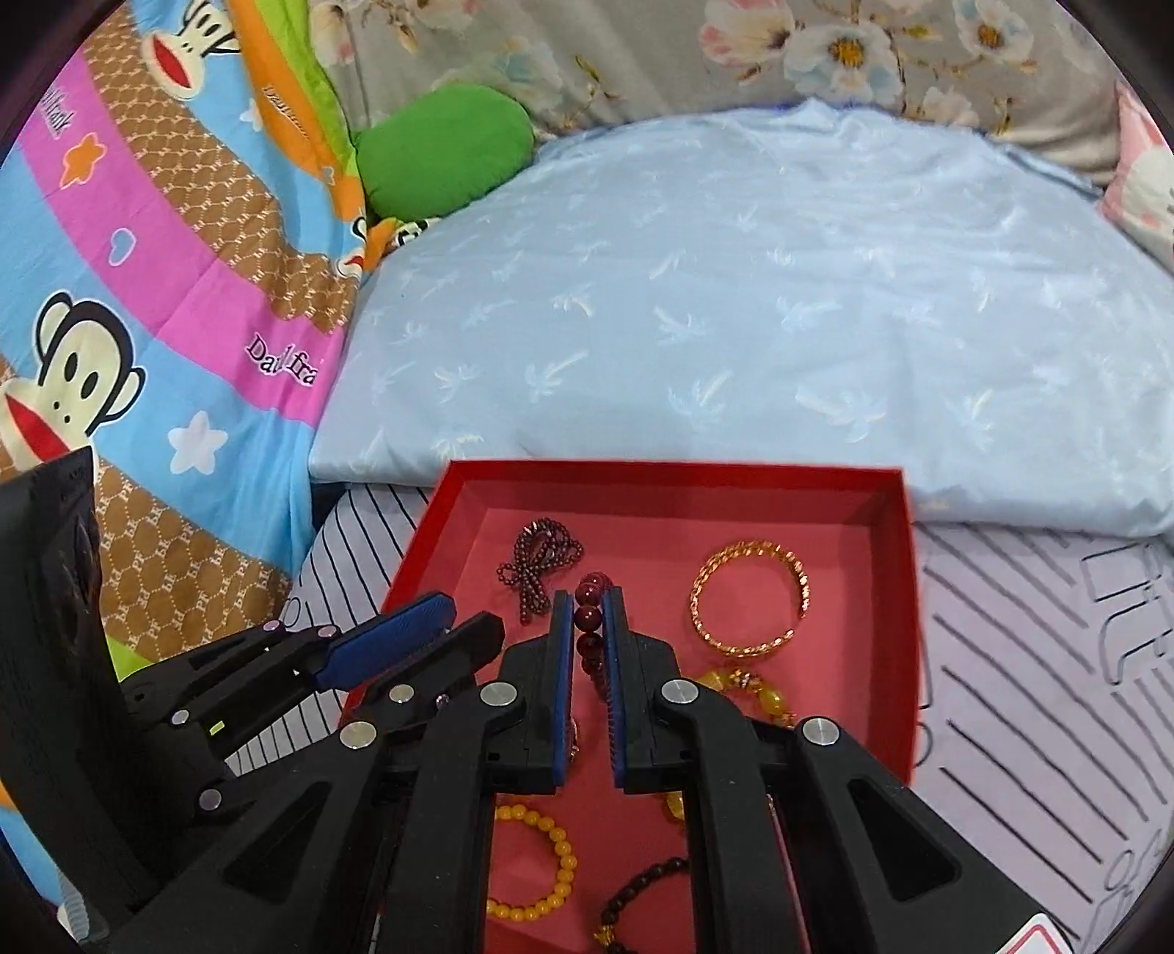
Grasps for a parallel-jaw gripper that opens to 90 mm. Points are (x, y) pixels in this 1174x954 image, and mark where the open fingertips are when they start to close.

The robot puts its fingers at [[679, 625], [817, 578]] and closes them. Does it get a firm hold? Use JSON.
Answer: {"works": true}

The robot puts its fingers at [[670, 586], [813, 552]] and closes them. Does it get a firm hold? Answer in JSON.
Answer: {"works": false, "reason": "blocked"}

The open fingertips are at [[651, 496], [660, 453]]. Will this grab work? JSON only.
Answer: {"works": true}

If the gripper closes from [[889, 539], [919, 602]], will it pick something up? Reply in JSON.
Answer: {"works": false, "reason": "too_narrow"}

